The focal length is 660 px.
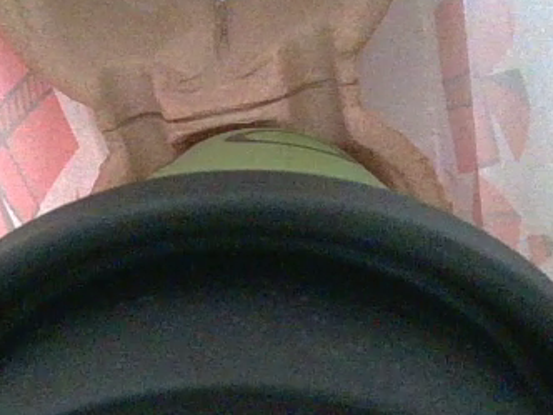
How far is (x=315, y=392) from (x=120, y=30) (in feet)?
0.47

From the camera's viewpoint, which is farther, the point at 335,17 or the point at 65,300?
the point at 335,17

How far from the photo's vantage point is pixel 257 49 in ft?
0.58

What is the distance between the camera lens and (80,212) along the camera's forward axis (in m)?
0.07

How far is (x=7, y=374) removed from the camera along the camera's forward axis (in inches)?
2.68

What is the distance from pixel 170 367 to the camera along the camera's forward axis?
60 mm

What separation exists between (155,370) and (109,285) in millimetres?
14

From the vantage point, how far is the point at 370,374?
6.3cm

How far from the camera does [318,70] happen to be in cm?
18.3

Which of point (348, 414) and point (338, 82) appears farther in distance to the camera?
point (338, 82)

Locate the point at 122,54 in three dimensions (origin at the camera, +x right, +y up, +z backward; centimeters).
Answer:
(-4.1, 4.0, -17.5)

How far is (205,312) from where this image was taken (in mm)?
66

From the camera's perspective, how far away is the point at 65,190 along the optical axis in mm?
192

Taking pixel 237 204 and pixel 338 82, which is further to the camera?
pixel 338 82

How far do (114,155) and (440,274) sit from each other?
0.12 m

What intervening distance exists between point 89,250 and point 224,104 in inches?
4.46

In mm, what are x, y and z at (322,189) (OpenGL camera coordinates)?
(5, 2, -72)

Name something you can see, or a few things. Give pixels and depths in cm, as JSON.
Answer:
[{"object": "takeout coffee", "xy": [247, 312], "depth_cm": 6.6}]
